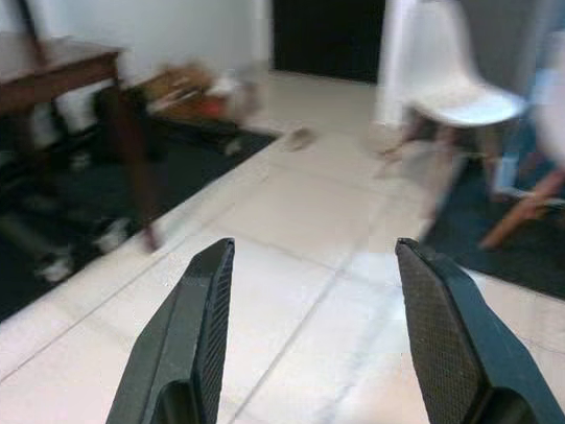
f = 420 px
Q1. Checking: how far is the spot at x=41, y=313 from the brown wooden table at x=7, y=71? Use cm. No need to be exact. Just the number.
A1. 63

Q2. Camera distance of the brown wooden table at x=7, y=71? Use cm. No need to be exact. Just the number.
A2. 89

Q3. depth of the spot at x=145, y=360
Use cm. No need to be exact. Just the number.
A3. 7

